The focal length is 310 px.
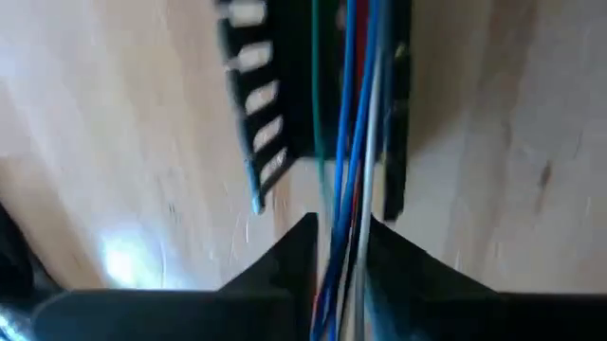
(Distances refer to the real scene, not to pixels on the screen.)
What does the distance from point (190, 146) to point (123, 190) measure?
0.071 metres

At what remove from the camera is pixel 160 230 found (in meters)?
0.210

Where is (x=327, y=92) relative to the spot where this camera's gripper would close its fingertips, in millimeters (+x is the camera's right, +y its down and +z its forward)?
(-2, -50, 9)

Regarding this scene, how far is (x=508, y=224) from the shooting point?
136 mm

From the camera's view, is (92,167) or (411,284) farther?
(92,167)

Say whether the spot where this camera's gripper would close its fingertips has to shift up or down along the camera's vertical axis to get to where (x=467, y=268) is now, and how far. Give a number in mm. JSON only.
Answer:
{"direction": "down", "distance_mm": 29}

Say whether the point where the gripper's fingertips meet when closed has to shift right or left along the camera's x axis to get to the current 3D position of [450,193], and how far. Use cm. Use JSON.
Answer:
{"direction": "right", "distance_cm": 5.5}

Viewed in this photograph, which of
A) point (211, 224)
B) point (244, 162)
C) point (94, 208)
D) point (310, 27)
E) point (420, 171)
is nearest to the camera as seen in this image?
point (310, 27)

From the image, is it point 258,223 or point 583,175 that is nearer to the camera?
point 583,175

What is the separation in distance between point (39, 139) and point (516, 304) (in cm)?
26.8

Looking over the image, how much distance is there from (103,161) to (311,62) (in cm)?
15.8

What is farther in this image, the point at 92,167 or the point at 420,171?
the point at 92,167

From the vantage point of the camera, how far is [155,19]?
0.142 metres

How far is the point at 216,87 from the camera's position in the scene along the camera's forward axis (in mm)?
149

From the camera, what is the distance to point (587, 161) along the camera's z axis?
0.381ft

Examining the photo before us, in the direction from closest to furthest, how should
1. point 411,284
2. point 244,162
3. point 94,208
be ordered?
1. point 411,284
2. point 244,162
3. point 94,208

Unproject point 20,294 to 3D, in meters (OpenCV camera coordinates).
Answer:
(-0.261, 0.111, 0.279)

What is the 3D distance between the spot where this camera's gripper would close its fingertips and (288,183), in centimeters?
5.7

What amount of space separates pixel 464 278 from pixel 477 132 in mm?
81

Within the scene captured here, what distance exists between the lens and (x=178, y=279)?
23.1 cm

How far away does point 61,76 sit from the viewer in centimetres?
17.5

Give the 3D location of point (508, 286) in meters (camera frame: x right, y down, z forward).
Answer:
(0.101, 0.057, 0.151)

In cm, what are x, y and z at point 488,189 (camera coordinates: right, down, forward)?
(7.9, 0.8, 13.2)

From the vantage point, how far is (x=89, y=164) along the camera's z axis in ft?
0.661

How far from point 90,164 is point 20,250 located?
0.501 ft

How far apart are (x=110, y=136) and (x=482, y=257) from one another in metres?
0.216

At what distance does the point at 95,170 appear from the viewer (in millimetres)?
202
